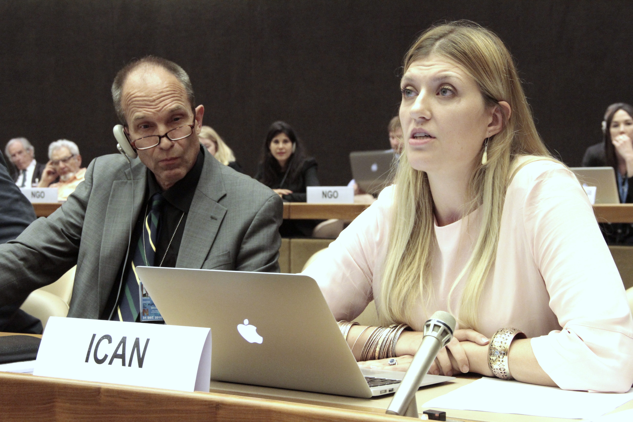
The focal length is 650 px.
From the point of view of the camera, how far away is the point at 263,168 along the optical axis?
21.1 feet

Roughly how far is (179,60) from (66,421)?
315 inches

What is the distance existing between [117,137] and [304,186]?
448cm

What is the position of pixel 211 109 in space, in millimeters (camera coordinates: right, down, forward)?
(-1354, -1309, 8320)

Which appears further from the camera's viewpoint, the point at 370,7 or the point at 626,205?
the point at 370,7

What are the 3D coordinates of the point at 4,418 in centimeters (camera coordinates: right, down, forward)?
(-43, 28, 89)

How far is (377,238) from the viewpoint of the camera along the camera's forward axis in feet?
5.04

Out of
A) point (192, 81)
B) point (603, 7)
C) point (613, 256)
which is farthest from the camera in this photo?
point (192, 81)

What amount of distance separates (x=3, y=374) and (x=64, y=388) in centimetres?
11

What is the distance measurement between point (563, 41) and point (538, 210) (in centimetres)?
624

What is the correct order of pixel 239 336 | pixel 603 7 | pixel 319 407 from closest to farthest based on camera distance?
pixel 319 407, pixel 239 336, pixel 603 7

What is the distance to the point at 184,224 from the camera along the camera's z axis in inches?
70.0

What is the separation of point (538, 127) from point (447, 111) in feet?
20.0

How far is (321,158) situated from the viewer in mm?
7992

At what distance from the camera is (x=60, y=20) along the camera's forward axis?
8727 millimetres

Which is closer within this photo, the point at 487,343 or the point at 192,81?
the point at 487,343

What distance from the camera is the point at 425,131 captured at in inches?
53.7

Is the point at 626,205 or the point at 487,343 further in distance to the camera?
the point at 626,205

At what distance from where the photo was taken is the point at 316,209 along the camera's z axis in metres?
3.84

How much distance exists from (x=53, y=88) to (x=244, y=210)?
806 cm

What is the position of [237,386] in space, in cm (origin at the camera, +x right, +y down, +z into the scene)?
(-13, 29, 105)

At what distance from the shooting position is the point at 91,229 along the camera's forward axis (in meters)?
1.75

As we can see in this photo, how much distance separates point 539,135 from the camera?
5.01 feet
